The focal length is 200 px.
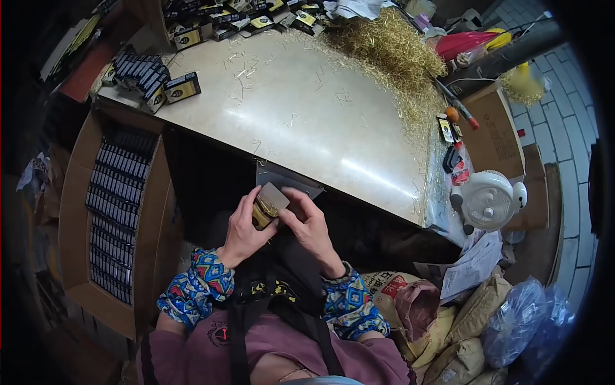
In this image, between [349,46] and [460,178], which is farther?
[460,178]

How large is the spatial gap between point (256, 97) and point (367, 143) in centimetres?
27.7

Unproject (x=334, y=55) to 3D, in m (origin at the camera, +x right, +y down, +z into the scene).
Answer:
(0.088, -0.373, 0.456)

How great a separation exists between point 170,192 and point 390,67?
0.774m

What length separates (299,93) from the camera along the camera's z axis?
41.3cm

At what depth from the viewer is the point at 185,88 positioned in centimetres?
30.2

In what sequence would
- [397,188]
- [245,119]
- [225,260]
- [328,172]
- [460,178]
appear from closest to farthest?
[225,260]
[245,119]
[328,172]
[397,188]
[460,178]

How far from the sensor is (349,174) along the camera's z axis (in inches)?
16.66

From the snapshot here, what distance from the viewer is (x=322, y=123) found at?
1.376 feet

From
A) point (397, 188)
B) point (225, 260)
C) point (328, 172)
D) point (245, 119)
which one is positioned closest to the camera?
point (225, 260)

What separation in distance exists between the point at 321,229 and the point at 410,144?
1.222 feet

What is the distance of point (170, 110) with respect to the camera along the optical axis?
32.3 cm

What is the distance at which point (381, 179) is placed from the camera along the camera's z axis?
44.9cm

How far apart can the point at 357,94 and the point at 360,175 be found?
21.6 centimetres

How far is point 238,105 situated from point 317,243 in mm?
312

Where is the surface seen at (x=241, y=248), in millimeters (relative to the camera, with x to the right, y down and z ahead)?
(-112, 107, 333)

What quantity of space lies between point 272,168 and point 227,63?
0.276 metres

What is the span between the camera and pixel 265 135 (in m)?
0.379

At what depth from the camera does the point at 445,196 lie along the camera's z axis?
52.4 cm

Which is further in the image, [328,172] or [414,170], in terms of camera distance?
[414,170]

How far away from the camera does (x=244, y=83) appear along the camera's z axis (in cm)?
37.6

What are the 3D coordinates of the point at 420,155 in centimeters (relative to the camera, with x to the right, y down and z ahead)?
(34.2, -9.7, 50.0)

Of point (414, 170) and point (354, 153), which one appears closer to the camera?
point (354, 153)
